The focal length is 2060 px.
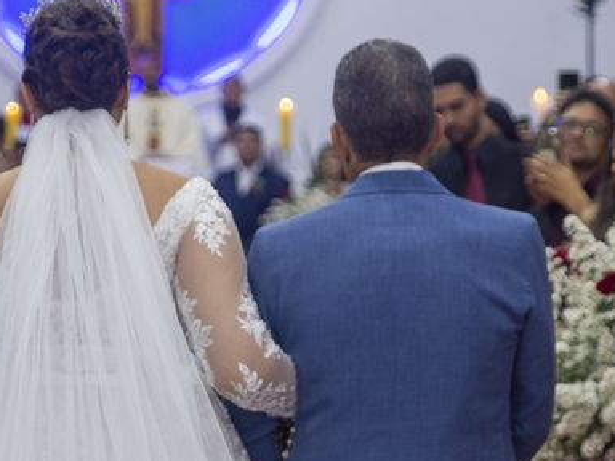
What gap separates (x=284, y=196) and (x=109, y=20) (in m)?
8.46

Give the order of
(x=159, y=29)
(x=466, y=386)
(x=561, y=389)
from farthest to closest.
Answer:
(x=159, y=29), (x=561, y=389), (x=466, y=386)

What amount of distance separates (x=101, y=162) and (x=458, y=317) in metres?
0.75

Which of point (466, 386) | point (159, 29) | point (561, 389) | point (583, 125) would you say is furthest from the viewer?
point (159, 29)

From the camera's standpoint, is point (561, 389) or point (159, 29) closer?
point (561, 389)

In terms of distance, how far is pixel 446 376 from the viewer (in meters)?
3.72

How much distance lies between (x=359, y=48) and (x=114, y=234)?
1.88ft

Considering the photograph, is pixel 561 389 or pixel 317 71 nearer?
pixel 561 389

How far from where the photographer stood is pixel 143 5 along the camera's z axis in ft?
47.0

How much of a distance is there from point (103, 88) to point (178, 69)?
34.9ft

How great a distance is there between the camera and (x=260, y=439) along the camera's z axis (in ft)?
13.1

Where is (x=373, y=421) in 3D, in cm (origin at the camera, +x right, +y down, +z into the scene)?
(12, 35, 372)

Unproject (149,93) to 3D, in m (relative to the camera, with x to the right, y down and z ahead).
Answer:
(-1.02, -0.89, 13.34)

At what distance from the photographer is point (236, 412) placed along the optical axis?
4000 millimetres

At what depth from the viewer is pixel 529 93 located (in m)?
14.7

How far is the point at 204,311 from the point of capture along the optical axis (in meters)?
3.81

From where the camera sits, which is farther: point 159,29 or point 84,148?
point 159,29

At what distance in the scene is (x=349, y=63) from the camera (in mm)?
3799

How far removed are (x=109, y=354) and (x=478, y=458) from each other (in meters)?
0.71

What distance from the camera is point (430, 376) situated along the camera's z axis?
3728 millimetres

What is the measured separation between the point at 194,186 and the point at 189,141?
9.37 metres

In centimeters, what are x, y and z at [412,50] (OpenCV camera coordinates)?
(19, -33, 381)

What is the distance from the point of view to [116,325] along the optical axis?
3.84m
